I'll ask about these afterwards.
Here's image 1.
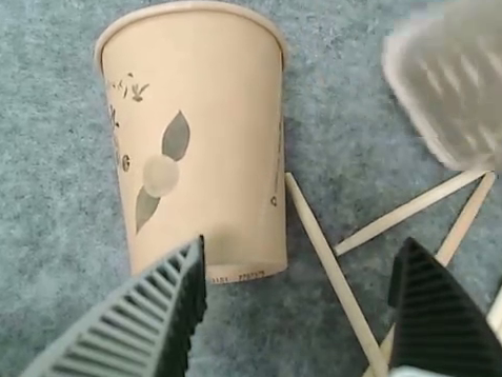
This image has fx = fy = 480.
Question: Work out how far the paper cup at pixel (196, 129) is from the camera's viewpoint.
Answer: 0.144 metres

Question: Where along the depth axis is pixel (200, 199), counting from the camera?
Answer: 0.142 metres

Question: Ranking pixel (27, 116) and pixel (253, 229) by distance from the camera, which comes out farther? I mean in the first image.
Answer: pixel (27, 116)

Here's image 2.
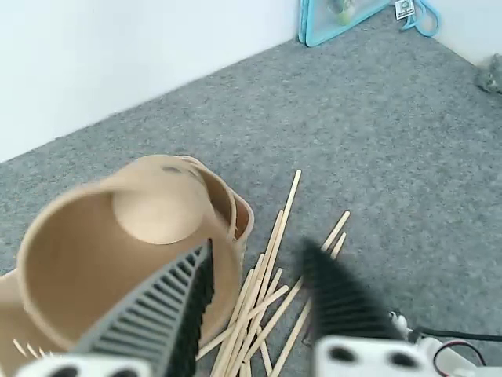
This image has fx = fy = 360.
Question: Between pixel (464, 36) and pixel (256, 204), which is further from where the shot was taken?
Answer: pixel (464, 36)

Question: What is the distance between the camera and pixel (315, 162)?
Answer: 0.410 metres

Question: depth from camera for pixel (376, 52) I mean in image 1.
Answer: 0.209 metres

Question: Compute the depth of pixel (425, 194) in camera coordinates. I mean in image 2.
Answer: 0.402 metres

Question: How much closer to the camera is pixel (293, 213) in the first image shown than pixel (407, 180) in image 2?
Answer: 0.218 metres

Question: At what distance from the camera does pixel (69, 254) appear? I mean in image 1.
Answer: 0.181 metres

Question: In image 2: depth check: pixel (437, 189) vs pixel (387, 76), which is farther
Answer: pixel (387, 76)

